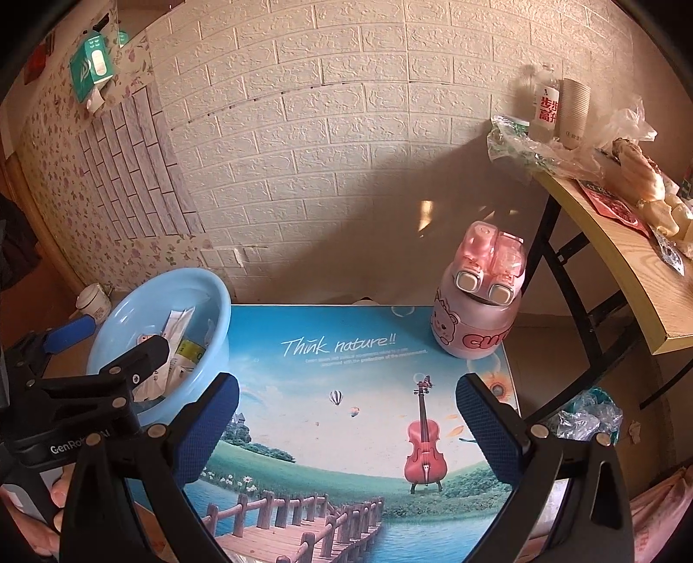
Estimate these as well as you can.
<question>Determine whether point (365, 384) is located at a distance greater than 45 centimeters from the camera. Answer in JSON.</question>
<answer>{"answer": false}</answer>
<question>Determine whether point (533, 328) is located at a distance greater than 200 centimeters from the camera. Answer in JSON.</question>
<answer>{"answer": false}</answer>
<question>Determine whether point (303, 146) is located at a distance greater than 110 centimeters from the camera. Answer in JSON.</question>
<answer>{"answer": false}</answer>
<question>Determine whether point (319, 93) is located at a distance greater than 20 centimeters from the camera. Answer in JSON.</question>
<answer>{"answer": true}</answer>
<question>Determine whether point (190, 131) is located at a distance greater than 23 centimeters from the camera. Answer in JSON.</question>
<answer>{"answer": true}</answer>
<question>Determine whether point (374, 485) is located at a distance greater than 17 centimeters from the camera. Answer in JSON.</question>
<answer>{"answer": true}</answer>
